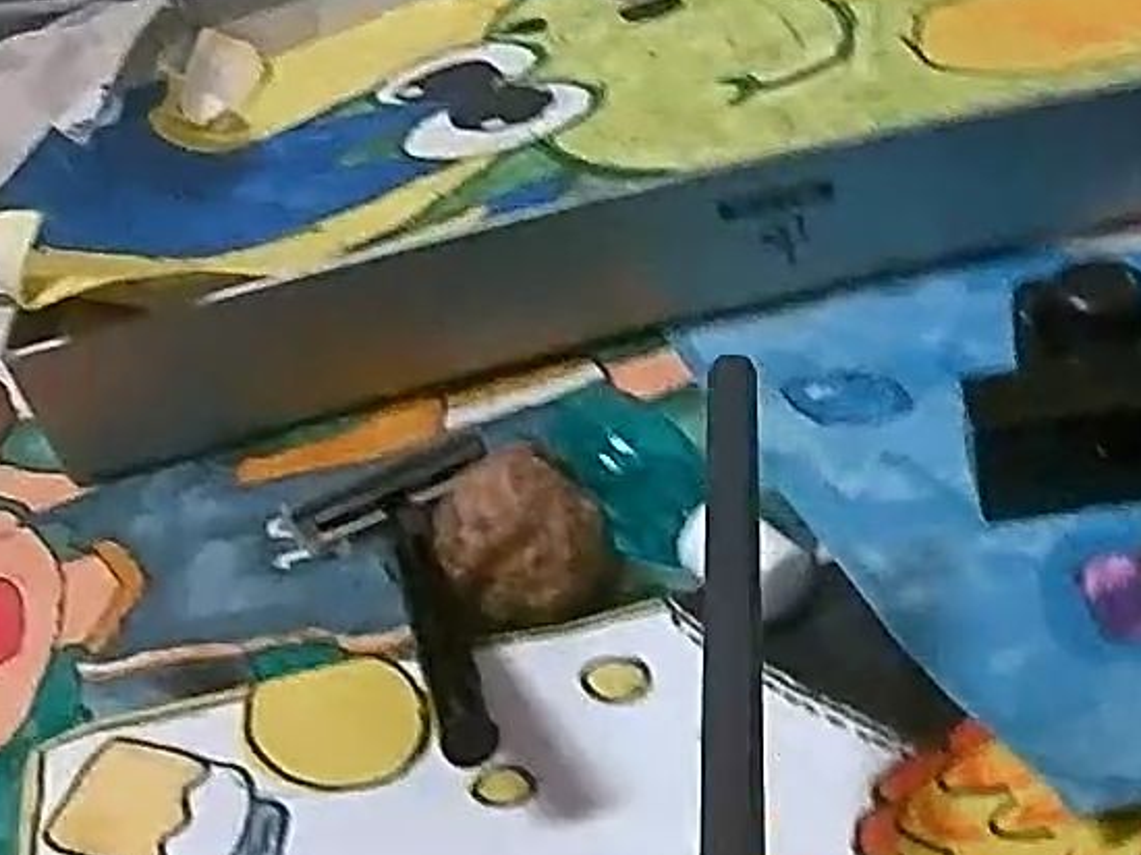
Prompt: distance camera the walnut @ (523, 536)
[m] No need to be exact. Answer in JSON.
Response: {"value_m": 0.25}

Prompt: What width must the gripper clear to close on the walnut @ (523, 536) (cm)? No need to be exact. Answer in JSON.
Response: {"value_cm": 3}

